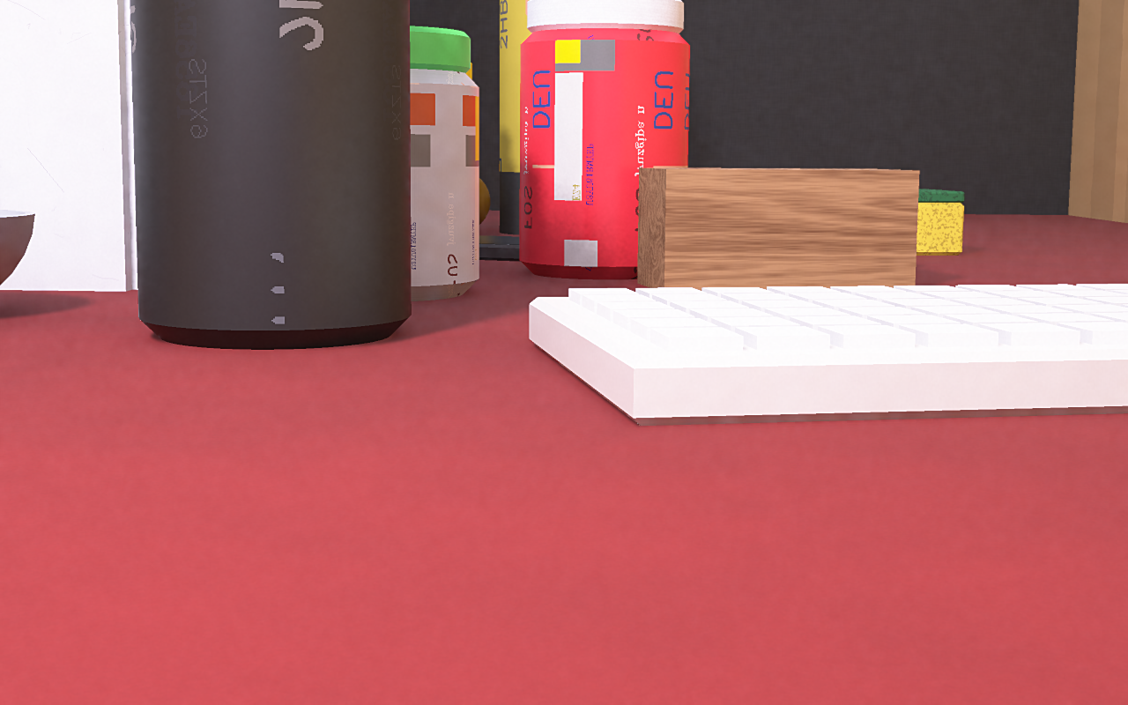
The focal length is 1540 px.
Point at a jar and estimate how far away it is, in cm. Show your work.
Position in the image: (597, 129)
Opposite edges: (519, 139), (687, 139)
Apparent size = 687 - 519 = 168 px
Real size ≈ 7.2 cm
Depth = focal length * real size / apparent size = 1540 * 7.2 / 168 = 66.0 cm
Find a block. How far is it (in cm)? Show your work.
Position in the image: (776, 227)
Opposite edges: (638, 228), (917, 230)
Apparent size = sqrt((917 - 638)^2 + (230 - 228)^2) = 279 px
Real size ≈ 11.1 cm
Depth = focal length * real size / apparent size = 1540 * 11.1 / 279 = 61.3 cm
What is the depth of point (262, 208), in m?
0.412
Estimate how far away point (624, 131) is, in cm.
64.4
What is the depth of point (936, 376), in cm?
32.0
